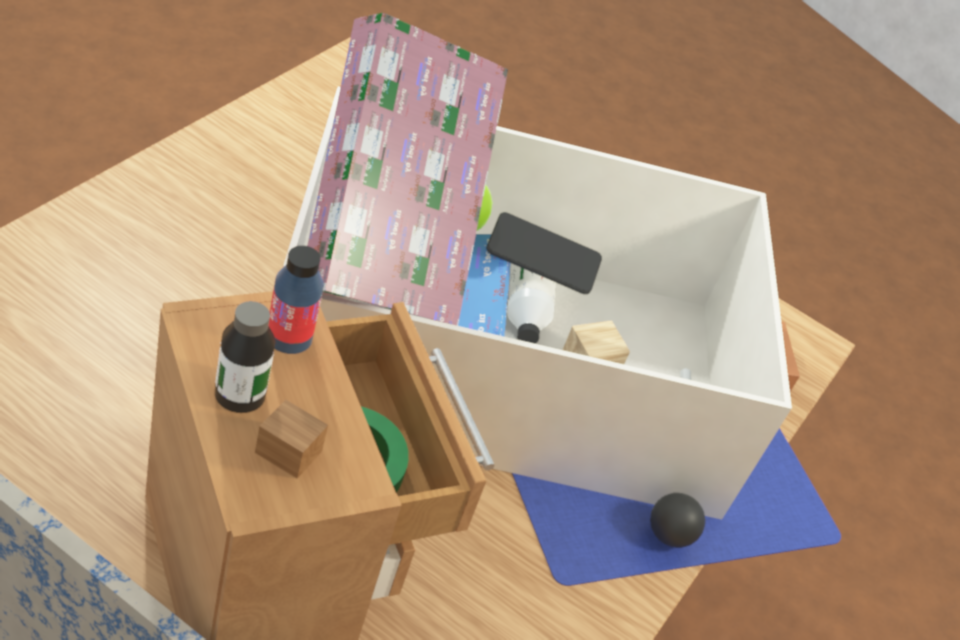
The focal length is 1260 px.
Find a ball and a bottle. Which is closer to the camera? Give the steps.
Ball: at (677, 520), depth ≈ 150.0 cm
Bottle: at (296, 300), depth ≈ 115.7 cm
Compare the depths: 115.7 < 150.0
Answer: bottle
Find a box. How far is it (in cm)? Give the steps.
Position in the image: (405, 169)
Opposite edges: (378, 306), (434, 36)
Size in the image = √((434 - 378)² + (306 - 36)²) = 276 px
Real size ≈ 31.3 cm
Depth = focal length · real size / size in the image = 1260 · 31.3 / 276 = 142.9 cm
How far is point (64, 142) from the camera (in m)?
2.76
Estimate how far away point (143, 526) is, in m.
1.39
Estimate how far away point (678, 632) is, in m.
2.24
